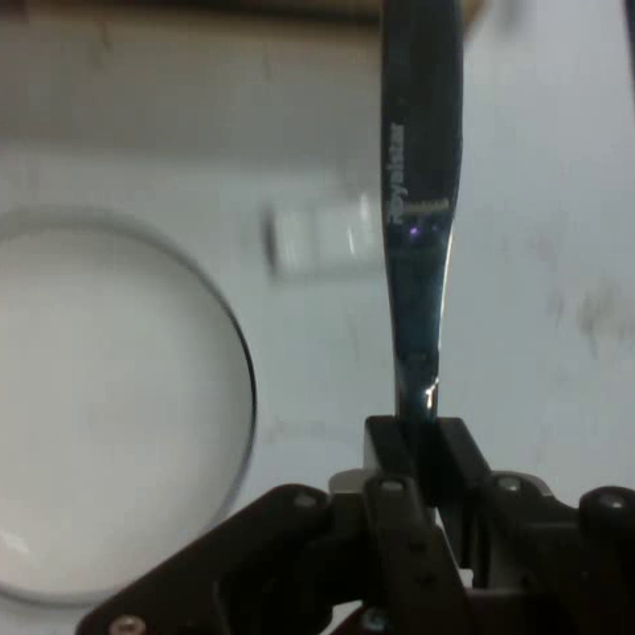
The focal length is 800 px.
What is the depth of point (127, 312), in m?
0.413
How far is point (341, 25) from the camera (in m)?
0.418
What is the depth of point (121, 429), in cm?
41.0
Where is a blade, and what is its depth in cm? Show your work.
Pixel: (418, 197)
Endpoints: (382, 209), (454, 209)
Size in pixels = 454 - 382 = 72 px
Actual size: about 1.5 cm
Depth = focal length * actual size / size in pixels = 800 * 1.5 / 72 = 16.7 cm
